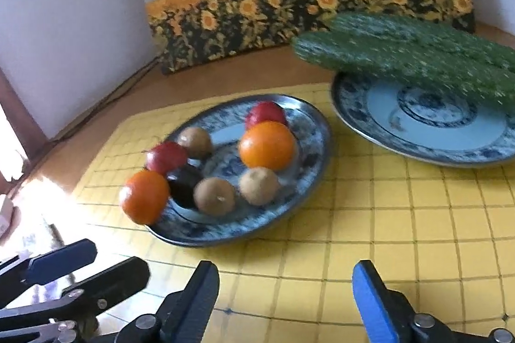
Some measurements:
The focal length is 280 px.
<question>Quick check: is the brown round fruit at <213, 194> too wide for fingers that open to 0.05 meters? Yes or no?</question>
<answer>No</answer>
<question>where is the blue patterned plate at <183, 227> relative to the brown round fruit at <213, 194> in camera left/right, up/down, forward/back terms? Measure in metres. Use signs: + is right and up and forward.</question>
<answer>-0.024, -0.021, +0.012</answer>
